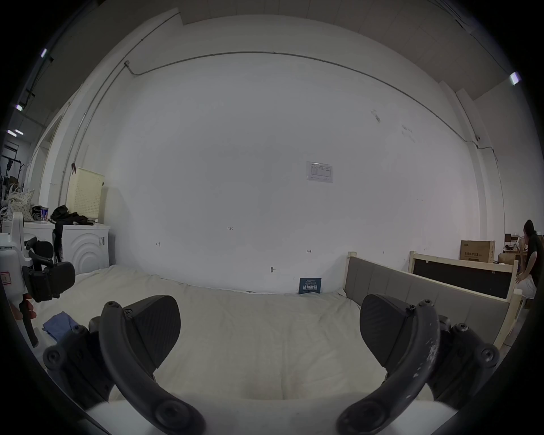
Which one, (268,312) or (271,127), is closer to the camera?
(268,312)

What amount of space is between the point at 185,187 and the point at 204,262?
0.634 metres

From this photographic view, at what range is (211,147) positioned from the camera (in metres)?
1.218

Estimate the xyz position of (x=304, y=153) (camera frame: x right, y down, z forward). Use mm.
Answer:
(271, -532, 1252)

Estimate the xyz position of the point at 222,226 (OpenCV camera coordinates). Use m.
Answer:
(-0.374, 0.068, 1.186)

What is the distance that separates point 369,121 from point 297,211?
4.246ft

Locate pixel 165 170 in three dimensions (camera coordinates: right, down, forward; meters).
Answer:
(-0.952, -0.427, 1.189)

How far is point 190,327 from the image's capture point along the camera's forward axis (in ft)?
1.811

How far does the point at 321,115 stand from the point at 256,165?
0.809 meters

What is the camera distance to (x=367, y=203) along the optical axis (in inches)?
49.27

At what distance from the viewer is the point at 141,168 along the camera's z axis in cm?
117.9

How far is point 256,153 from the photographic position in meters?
1.232

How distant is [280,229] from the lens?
1204mm

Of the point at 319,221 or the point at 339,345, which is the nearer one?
the point at 339,345

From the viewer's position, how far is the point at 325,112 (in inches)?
50.79

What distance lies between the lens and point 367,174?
4.167 ft

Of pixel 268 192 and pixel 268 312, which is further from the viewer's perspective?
pixel 268 192

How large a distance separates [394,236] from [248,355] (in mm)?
1520

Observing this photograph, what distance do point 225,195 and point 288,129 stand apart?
78.1cm

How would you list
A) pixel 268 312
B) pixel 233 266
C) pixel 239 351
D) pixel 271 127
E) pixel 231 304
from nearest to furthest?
pixel 239 351, pixel 268 312, pixel 231 304, pixel 233 266, pixel 271 127

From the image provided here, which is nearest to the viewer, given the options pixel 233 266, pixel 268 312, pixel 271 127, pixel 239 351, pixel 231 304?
pixel 239 351

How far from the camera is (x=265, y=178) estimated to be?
122.4 centimetres

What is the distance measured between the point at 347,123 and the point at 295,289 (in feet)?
5.260
